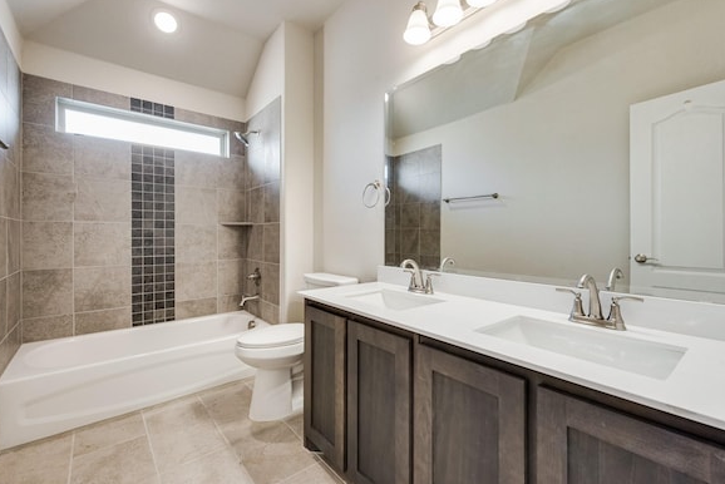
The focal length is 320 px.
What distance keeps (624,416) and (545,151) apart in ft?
3.37

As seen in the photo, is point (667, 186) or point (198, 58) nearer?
point (667, 186)

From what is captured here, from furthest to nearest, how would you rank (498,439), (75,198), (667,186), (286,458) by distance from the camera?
(75,198) > (286,458) > (667,186) > (498,439)

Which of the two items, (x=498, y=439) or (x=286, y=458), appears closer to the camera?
(x=498, y=439)

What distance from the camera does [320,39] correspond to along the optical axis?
260cm

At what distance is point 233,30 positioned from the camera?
2667 millimetres

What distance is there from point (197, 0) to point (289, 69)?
0.77 metres

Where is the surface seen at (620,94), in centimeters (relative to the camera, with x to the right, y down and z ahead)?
(91, -52, 112)

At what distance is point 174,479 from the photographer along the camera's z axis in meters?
1.49

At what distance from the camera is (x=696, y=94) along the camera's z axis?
0.98 meters

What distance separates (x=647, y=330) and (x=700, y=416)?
55 centimetres

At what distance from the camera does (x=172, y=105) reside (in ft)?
9.34

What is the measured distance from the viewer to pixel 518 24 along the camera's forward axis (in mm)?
1365

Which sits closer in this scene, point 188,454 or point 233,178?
point 188,454

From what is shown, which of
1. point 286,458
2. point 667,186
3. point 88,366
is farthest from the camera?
point 88,366

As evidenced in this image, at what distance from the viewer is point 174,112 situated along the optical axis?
2859mm

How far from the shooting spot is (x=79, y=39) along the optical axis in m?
2.37

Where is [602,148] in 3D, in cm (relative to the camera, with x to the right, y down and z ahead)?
(88, -34, 116)

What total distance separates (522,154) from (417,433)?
47.1 inches

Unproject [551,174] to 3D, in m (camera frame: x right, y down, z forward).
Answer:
(0.78, -0.28, 1.30)

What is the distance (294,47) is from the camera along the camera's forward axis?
2.58 metres

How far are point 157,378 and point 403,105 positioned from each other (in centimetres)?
240

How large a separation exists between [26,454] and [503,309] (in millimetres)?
2487
